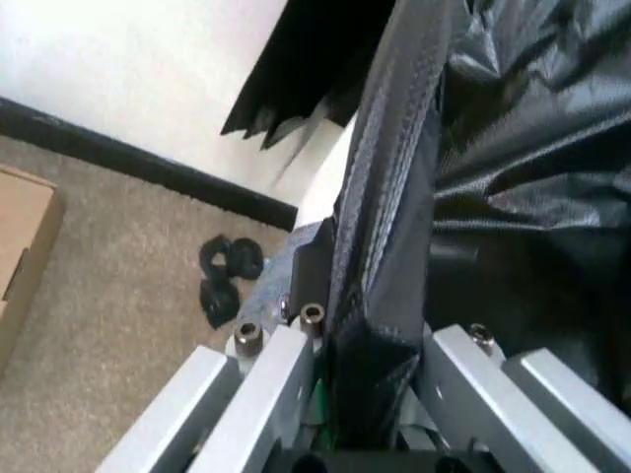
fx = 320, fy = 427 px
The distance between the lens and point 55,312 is 15.8 inches.
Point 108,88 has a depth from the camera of 15.9 inches.
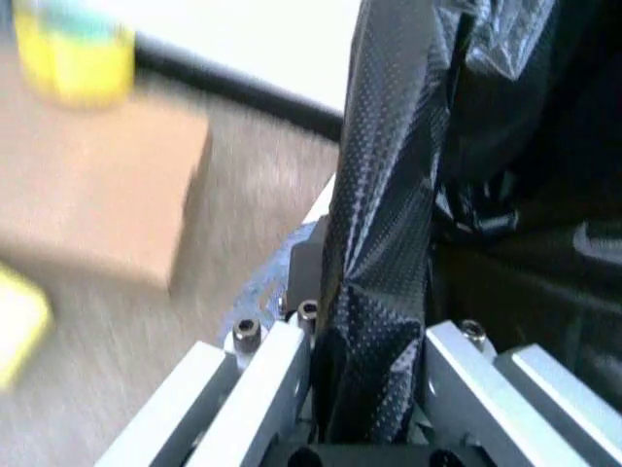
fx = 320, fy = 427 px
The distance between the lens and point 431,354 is 2.5 inches.
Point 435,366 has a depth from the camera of 2.5 inches.
